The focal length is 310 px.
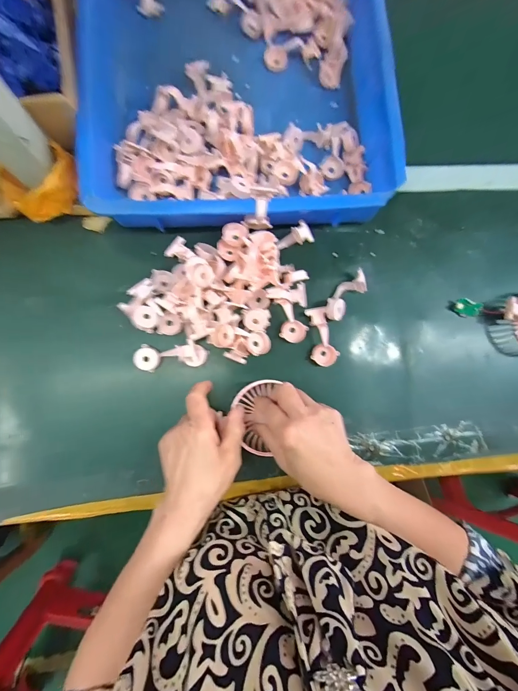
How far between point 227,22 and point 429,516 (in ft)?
2.276

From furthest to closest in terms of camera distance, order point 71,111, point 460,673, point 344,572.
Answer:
point 71,111, point 344,572, point 460,673

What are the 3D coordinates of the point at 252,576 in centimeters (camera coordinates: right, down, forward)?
(-0.6, 19.2, 25.7)

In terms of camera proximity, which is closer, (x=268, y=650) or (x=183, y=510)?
(x=268, y=650)

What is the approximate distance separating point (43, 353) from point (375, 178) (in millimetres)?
512

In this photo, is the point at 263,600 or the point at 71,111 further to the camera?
the point at 71,111

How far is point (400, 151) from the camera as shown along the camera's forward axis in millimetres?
365

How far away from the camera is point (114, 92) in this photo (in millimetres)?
420

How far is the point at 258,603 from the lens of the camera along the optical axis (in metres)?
0.235

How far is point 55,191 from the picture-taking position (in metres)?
0.350

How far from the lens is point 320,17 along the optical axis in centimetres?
43.5

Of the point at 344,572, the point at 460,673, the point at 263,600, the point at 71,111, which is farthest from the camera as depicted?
the point at 71,111

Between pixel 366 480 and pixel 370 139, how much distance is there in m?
0.429

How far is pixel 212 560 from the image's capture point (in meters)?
0.275

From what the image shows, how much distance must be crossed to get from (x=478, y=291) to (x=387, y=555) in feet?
1.205

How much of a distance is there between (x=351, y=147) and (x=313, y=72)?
13.9cm

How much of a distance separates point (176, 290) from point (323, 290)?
191 millimetres

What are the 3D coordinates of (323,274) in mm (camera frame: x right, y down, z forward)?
(87, -95, 419)

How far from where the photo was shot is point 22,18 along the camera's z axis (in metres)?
0.347

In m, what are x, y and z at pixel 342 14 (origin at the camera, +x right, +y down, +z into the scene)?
(0.116, -0.461, 0.432)

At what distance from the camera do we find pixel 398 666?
0.650ft

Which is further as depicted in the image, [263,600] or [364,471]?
[364,471]

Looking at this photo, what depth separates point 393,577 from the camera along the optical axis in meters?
0.253
